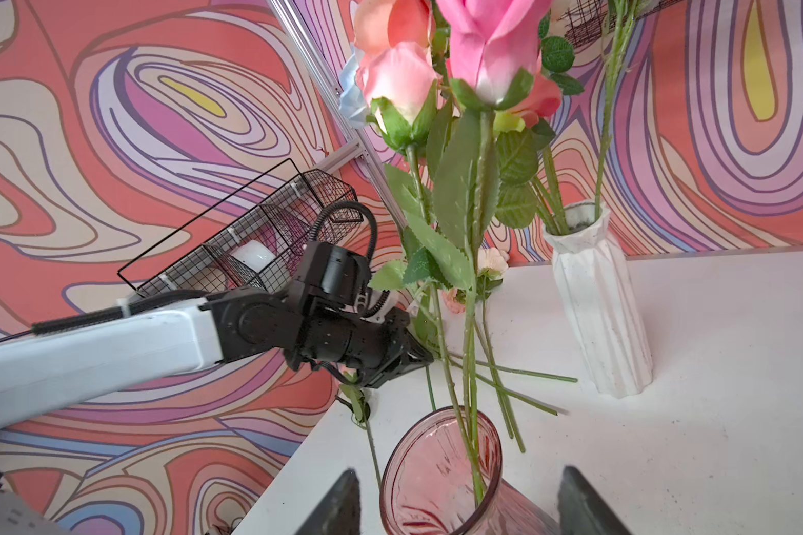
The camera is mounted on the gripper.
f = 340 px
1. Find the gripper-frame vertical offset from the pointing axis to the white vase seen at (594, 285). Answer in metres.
The up/down offset of the white vase seen at (594, 285) from the tool axis, in the tool frame, is 0.072 m down.
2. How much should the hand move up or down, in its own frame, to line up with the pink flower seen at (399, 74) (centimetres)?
The gripper's vertical error to the pink flower seen at (399, 74), expressed in its own frame, is 10.4 cm up.
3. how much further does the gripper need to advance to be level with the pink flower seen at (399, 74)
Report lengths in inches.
About 7.7 in, forward only.
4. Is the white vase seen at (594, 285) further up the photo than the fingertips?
Yes.
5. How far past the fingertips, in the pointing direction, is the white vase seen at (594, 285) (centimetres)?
The white vase seen at (594, 285) is 26.3 cm ahead.
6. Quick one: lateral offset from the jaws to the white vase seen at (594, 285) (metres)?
Looks like 0.153 m to the right.
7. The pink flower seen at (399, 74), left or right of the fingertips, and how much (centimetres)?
Should be 3.1 cm to the left.
